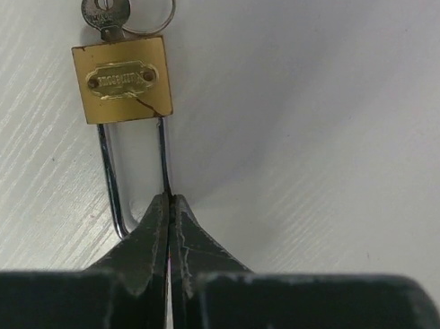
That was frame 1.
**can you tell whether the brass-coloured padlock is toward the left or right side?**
left

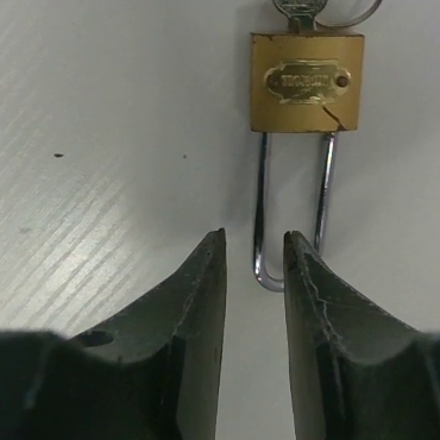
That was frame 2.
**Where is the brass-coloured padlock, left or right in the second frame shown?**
right

